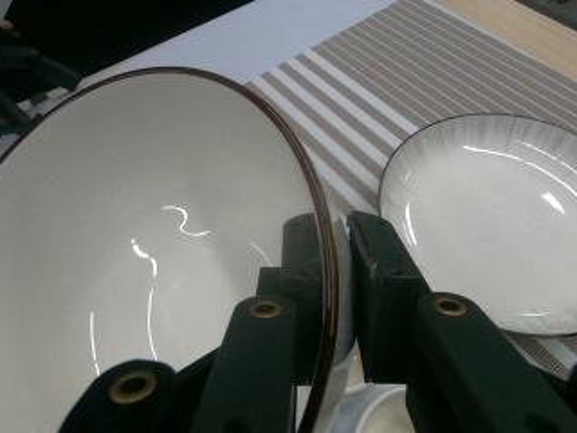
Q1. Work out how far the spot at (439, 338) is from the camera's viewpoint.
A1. 6.2 centimeters

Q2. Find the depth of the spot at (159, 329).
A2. 16.5 centimeters

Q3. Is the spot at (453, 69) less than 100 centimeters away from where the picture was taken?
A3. yes

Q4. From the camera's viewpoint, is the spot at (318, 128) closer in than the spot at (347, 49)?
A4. yes

